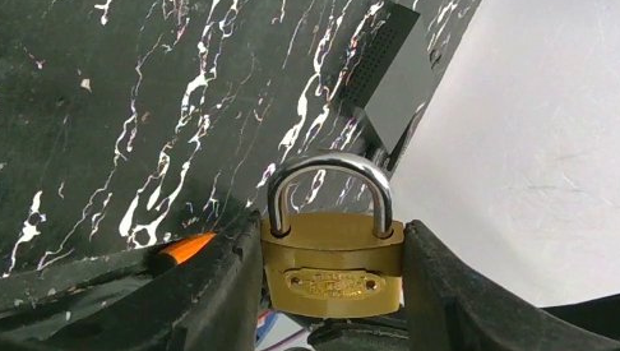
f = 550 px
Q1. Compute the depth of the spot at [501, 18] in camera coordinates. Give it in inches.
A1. I'd estimate 30 in.

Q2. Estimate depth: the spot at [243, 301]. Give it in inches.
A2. Roughly 4 in from the viewpoint.

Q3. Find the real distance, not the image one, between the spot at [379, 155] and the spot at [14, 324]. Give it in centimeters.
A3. Just about 46 cm.

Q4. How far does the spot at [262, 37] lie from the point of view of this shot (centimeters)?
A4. 33 cm from the camera.

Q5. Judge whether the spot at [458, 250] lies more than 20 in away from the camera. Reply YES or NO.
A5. YES

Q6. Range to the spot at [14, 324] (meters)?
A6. The depth is 0.29 m.

